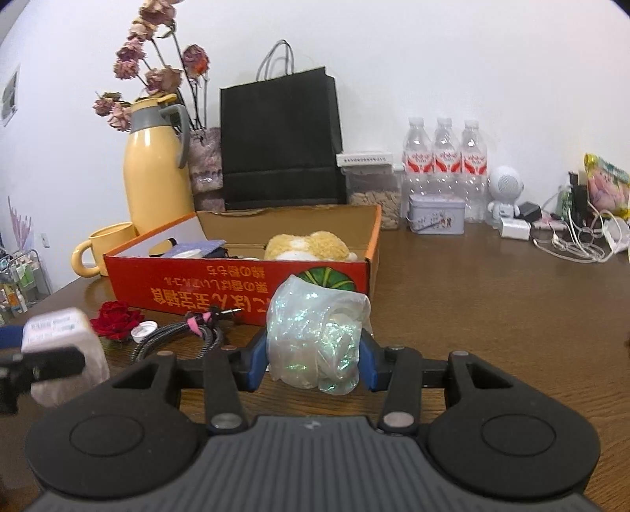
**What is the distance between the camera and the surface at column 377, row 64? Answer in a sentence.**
The depth is 536 millimetres.

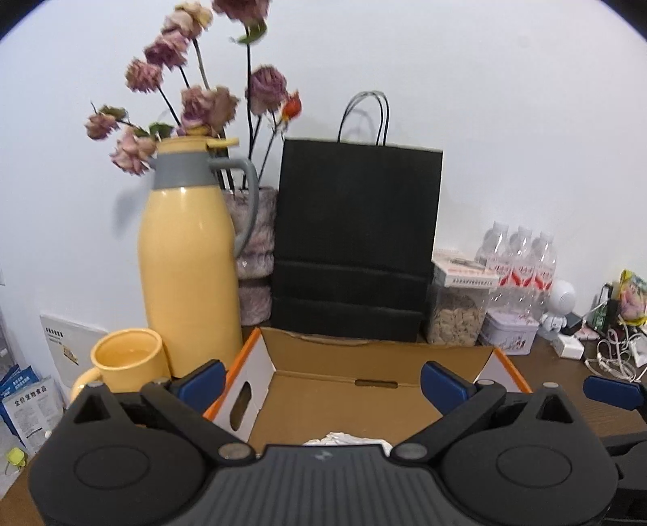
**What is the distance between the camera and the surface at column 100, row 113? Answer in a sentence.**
The depth is 344 millimetres.

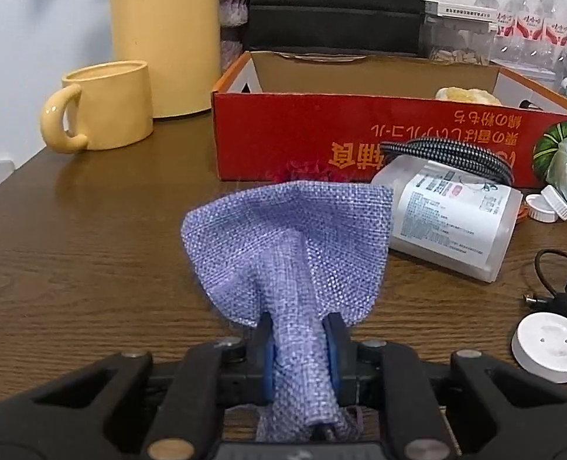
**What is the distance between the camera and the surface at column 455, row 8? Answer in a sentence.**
The depth is 521 millimetres.

